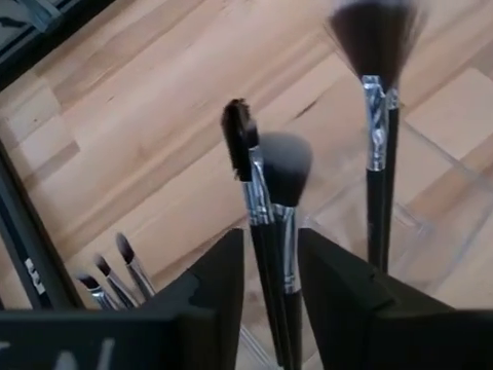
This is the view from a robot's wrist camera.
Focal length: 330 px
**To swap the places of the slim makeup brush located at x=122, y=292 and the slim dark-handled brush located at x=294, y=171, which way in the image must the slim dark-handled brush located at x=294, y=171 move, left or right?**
left

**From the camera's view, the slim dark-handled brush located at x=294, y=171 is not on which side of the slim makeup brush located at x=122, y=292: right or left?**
left

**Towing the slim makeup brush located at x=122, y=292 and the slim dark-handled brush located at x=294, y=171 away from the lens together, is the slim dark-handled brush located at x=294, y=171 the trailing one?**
yes

